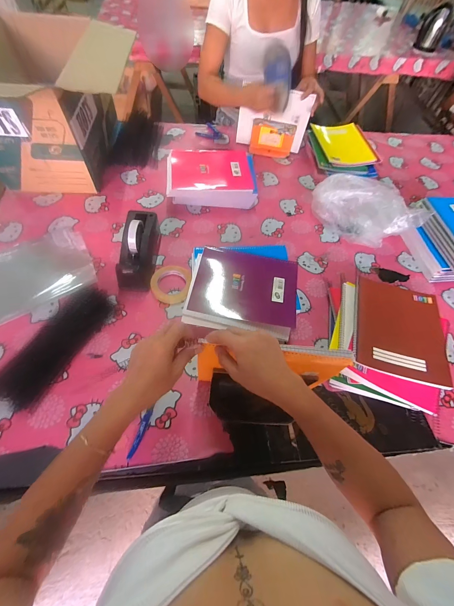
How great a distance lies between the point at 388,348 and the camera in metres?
0.619

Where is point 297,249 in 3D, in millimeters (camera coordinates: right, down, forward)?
(223, -171, 817)

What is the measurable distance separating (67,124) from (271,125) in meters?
0.691

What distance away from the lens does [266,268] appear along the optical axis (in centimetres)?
67.7

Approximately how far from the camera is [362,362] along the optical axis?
59.8 cm

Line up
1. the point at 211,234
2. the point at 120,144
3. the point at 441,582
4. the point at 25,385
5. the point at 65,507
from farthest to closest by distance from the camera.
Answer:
the point at 120,144 > the point at 211,234 > the point at 25,385 > the point at 65,507 > the point at 441,582

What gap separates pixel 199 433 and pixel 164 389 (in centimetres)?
23.0

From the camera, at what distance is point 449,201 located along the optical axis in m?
0.813

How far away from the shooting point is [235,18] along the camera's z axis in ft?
2.805

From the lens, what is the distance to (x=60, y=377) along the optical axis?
56.9cm

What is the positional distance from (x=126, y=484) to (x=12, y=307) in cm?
49.2

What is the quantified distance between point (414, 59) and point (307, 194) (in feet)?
6.229

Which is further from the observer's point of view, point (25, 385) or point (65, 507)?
point (25, 385)

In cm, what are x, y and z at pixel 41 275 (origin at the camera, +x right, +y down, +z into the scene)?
(-49.6, -7.6, 69.5)

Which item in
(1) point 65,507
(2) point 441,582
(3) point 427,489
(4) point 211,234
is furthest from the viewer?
(3) point 427,489

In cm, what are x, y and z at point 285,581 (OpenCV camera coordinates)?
(4.8, 22.7, 21.8)

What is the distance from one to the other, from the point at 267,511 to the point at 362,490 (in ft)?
0.523

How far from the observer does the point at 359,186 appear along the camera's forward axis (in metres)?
0.836

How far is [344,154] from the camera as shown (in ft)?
3.452

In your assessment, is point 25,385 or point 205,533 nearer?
point 205,533

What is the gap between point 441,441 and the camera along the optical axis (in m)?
0.581

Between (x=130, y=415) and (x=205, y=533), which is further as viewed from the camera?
(x=130, y=415)

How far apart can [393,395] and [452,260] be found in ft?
1.471
